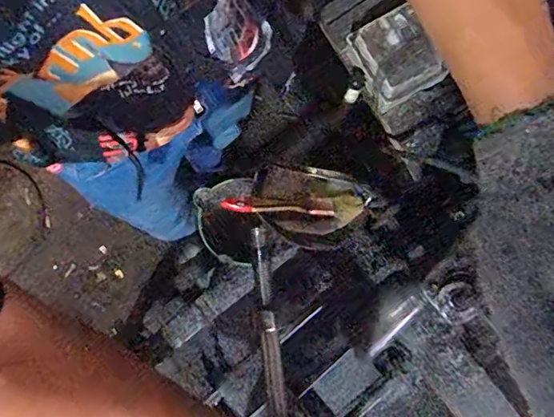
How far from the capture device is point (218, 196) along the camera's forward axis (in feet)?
2.174

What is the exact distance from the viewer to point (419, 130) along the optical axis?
2.397ft

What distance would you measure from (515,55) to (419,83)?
47.5 centimetres

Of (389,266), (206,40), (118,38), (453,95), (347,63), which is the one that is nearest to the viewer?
(118,38)

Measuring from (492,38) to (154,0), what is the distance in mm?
183

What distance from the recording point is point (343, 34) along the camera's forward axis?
0.771m

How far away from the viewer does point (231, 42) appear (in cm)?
45.5

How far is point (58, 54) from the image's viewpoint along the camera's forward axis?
0.268m

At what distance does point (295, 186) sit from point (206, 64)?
0.791ft

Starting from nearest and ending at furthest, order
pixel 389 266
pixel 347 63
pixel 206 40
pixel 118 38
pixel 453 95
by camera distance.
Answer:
1. pixel 118 38
2. pixel 206 40
3. pixel 389 266
4. pixel 453 95
5. pixel 347 63

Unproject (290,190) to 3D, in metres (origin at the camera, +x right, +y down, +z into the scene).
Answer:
(0.018, -0.024, 0.644)

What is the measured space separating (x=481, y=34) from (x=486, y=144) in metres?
0.057

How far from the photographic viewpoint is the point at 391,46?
0.690 m

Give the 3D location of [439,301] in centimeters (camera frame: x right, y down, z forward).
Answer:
(16.6, 9.5, 48.7)

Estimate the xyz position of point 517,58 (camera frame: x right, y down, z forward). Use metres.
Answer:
(0.117, -0.072, 0.231)

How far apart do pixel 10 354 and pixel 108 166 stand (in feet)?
1.040

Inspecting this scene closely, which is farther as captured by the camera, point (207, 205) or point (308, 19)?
point (308, 19)

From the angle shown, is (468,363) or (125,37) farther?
(468,363)

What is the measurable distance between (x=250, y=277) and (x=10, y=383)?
0.509 metres

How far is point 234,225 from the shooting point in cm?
65.8

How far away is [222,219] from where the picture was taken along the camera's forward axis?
66.1 cm

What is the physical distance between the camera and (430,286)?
0.490 m
